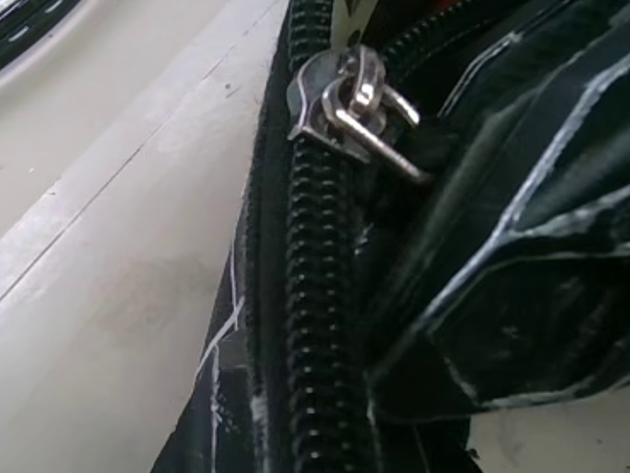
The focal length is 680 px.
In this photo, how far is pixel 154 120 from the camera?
0.815 feet

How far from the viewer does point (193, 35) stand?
0.287 m

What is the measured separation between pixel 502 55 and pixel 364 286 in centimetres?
2.6

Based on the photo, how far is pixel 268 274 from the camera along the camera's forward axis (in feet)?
0.205

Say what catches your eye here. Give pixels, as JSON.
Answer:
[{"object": "zipper teeth", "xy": [320, 456]}]

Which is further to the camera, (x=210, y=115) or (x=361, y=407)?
(x=210, y=115)

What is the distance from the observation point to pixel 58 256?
0.204 m

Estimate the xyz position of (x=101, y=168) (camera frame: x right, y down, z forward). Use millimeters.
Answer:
(-75, -24, 233)

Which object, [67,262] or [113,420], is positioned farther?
[67,262]

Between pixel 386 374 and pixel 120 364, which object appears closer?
pixel 386 374

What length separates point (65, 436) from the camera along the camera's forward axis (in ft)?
0.524

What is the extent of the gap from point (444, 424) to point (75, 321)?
142 mm

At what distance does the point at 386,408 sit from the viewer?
0.065 m

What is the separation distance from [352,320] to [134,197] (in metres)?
0.174

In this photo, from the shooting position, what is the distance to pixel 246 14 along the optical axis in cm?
29.2

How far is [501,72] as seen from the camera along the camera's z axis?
68mm

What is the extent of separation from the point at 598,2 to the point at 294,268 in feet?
0.125

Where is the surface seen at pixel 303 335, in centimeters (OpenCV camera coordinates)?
(-0.1, 0.8, 5.7)
